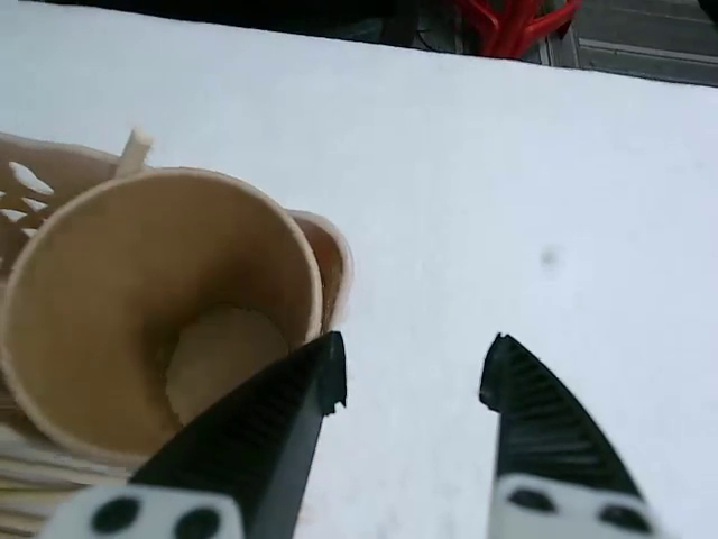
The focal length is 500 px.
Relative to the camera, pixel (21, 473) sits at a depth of 9.9 in.
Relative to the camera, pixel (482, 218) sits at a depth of 13.0 in.
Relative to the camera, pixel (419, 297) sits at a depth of 12.0 in.
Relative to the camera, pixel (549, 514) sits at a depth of 2.9 in.
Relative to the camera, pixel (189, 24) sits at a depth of 13.8 in.
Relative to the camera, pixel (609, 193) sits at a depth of 13.7 in.
